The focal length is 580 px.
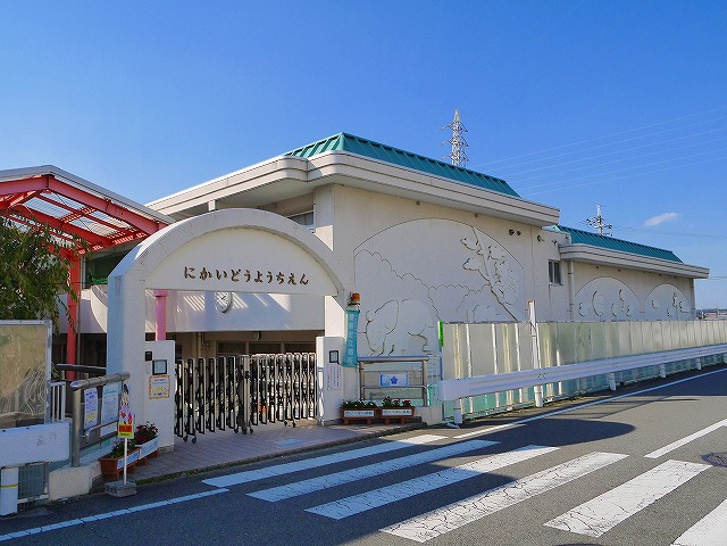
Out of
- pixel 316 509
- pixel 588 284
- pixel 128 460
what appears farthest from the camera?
pixel 588 284

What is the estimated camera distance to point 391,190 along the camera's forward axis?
1661 cm

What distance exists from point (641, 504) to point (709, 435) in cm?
488

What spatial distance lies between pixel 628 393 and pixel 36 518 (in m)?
15.2

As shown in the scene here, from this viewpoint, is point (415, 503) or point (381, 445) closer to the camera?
point (415, 503)

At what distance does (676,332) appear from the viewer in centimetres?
2336

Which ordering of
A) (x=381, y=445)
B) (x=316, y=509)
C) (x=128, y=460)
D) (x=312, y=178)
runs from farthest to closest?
(x=312, y=178), (x=381, y=445), (x=128, y=460), (x=316, y=509)

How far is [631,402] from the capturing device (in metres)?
14.8

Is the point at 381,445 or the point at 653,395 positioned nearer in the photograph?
the point at 381,445

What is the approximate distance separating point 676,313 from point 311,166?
30.3 meters

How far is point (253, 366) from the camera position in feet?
41.7

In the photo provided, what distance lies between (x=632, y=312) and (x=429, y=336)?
18544 millimetres

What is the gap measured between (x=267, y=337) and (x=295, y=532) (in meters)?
14.4

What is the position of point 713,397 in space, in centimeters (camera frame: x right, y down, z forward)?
(906, 321, 1509)

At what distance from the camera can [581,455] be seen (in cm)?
903

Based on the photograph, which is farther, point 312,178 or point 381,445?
point 312,178

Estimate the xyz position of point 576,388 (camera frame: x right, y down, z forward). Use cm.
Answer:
(610, 330, 1672)

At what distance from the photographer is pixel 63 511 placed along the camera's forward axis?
7.05 metres

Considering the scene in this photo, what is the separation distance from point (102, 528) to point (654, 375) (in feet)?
64.8

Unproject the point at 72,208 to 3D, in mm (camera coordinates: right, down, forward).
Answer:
(-7258, -1599, 14547)

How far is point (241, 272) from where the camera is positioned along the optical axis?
12.1 m

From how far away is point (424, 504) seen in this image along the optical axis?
6.76 meters

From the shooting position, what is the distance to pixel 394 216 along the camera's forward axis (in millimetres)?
17375
